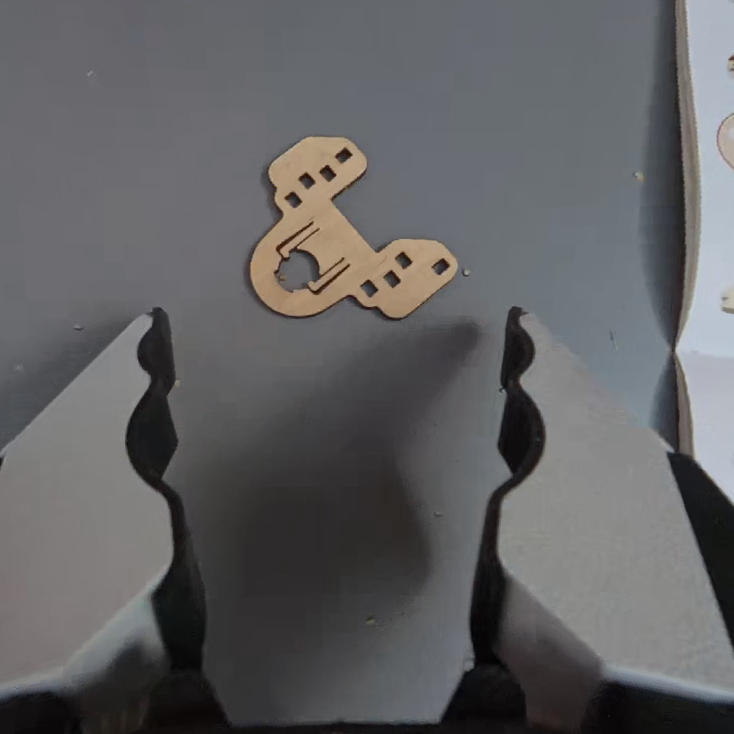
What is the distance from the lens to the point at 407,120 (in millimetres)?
172

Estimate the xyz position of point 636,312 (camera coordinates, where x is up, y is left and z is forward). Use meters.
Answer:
(0.016, -0.075, 0.169)

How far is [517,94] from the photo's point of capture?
0.176 m

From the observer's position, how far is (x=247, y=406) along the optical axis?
0.156 meters

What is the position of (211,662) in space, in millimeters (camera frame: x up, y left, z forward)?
(-72, 39, 146)

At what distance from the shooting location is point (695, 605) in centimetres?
7.0

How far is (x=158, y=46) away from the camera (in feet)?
0.555

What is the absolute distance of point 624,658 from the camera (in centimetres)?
6.4

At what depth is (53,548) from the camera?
0.241 feet

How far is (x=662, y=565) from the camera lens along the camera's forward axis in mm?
74

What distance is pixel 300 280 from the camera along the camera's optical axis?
16.3 centimetres
